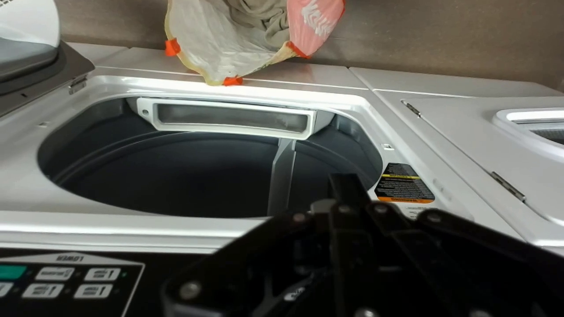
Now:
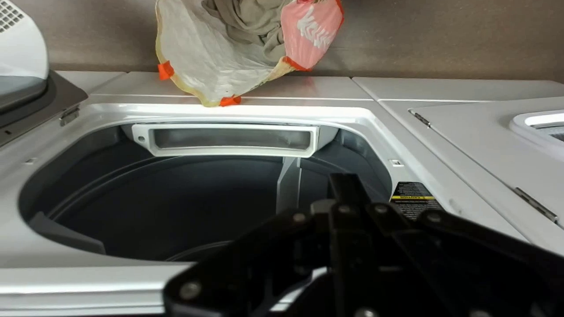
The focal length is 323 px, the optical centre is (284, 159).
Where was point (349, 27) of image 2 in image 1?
[349, 18]
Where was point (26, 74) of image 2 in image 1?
[38, 41]
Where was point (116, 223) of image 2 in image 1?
[116, 193]
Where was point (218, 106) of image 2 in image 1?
[221, 85]
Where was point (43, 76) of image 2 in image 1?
[55, 44]
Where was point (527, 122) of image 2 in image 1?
[508, 117]
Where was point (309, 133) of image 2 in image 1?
[306, 116]
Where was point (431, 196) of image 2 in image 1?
[417, 176]
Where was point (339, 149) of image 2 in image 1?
[334, 134]
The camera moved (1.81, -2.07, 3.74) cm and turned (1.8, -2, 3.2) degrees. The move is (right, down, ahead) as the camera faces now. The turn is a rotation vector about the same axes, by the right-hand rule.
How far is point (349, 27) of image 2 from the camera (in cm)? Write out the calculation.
In image 1: (349, 18)
Lens distortion: small
Without the rotation = (349, 18) rotated by (-1.8, 2, -3.2) degrees = (352, 25)
Disparity in x = 352 - 349 = 3 px, too small to triangulate
Estimated depth ≈ 102.3 cm
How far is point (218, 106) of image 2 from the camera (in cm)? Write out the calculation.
In image 1: (221, 85)
Lens distortion: small
Without the rotation = (221, 85) rotated by (-1.8, 2, -3.2) degrees = (229, 99)
Disparity in x = 229 - 218 = 11 px
Pixels from centre = 229 - 284 = -55 px
Depth = (focal length · move right - pixels from centre · move ahead) / disparity = (323 · 1.81 - (-55) · 3.74) / 11 = (584.63 - (-205.7)) / 11 = 790.33 / 11 = 71.8 cm
